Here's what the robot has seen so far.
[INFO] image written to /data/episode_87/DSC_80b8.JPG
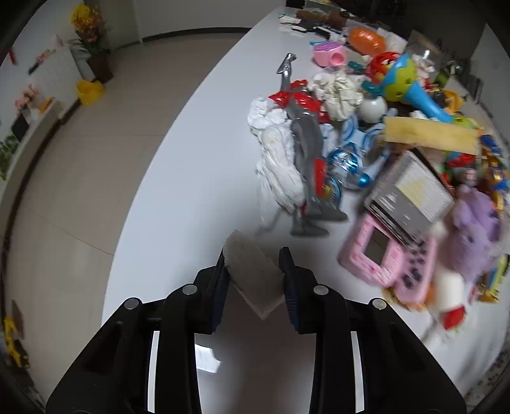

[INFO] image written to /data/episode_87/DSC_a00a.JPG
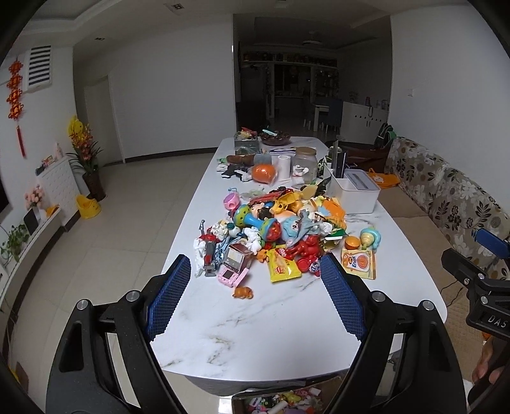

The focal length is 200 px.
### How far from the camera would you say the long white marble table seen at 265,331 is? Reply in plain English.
Maybe 35 cm.

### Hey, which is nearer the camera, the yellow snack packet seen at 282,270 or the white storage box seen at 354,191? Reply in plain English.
The nearer one is the yellow snack packet.

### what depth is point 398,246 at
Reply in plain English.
Close to 52 cm.

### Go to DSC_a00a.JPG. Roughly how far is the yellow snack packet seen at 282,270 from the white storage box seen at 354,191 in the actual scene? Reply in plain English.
Roughly 38 cm in a straight line.

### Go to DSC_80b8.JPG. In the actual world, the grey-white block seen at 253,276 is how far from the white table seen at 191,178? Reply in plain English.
Around 9 cm, point to point.

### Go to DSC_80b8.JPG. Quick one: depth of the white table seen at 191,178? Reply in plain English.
Roughly 15 cm.

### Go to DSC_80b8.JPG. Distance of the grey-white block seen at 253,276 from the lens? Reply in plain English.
Looks like 10 cm.

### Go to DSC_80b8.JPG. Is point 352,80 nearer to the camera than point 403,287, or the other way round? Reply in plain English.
Closer: point 403,287

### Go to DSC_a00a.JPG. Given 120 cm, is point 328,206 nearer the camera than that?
yes

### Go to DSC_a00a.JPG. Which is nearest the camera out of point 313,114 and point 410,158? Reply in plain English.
That's point 410,158.

